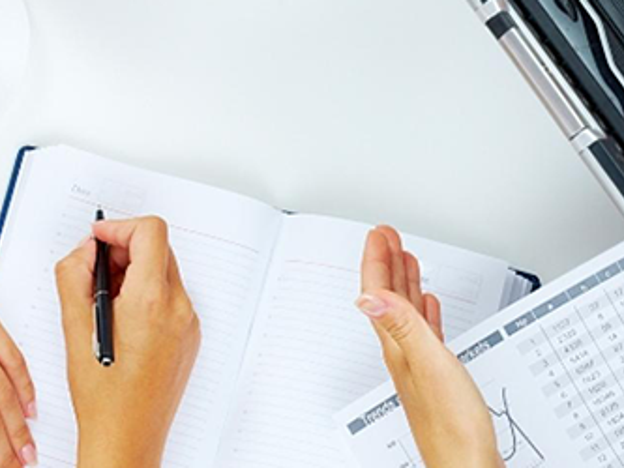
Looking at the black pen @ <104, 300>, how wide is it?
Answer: 10 mm
